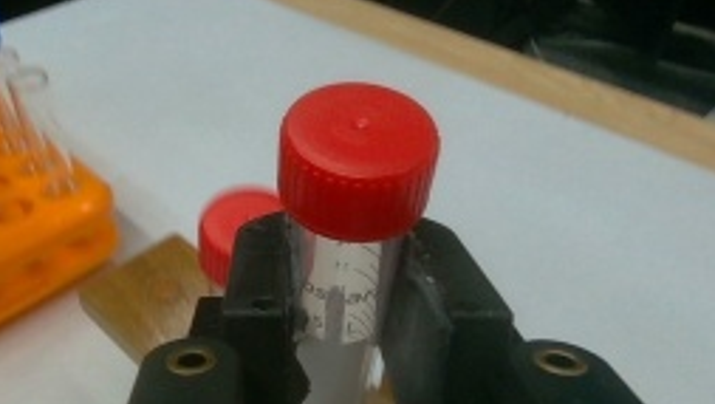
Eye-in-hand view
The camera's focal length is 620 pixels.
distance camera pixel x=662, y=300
I'd estimate 0.30 meters.

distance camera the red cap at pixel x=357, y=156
I'd estimate 0.07 meters.

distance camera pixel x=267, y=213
I'd estimate 0.12 meters.

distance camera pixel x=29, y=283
I'd estimate 0.24 meters.

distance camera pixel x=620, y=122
I'd estimate 0.46 meters.

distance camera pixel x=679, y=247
I'd estimate 0.33 meters.

